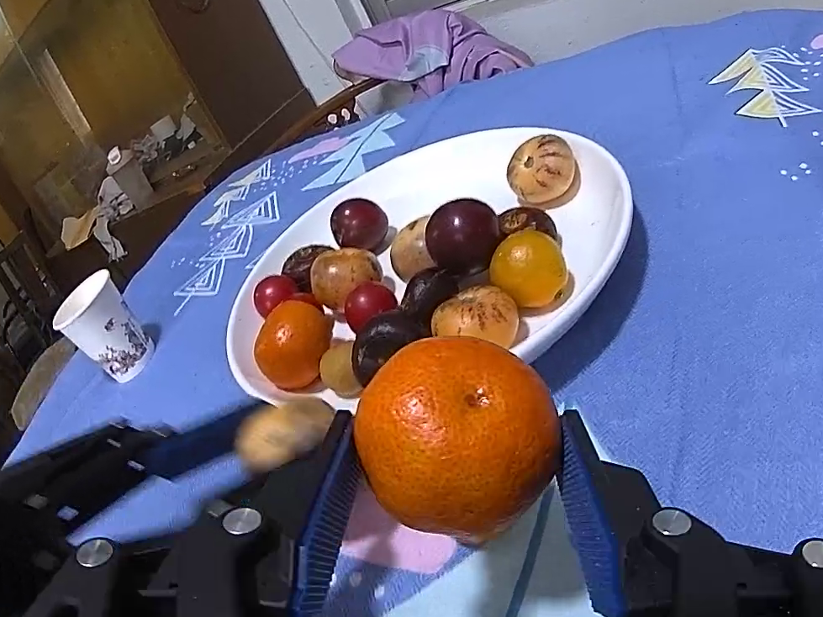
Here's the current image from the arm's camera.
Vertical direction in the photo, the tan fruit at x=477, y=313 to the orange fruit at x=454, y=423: down.
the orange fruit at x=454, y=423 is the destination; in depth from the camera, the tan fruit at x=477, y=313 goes closer
